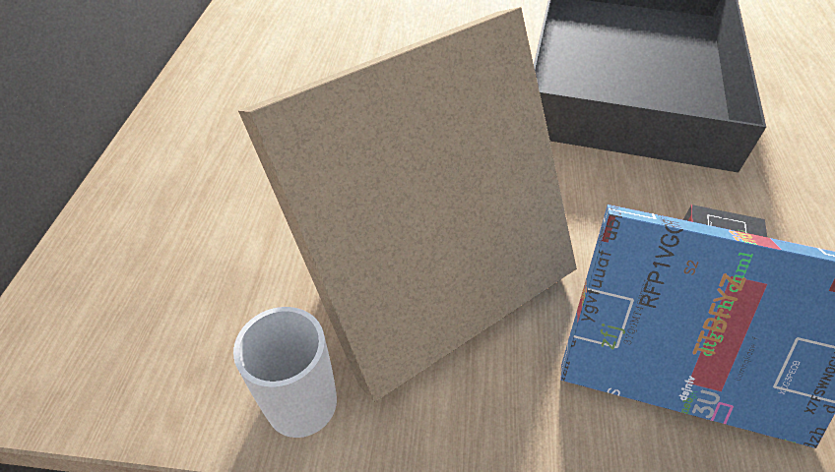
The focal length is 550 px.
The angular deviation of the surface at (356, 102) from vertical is 31 degrees.
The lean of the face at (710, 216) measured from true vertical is 90 degrees.
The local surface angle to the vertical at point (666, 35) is 90 degrees.
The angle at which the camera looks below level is 50 degrees.
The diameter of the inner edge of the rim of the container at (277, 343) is 4.0 cm.
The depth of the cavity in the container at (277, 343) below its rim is 6.9 cm.
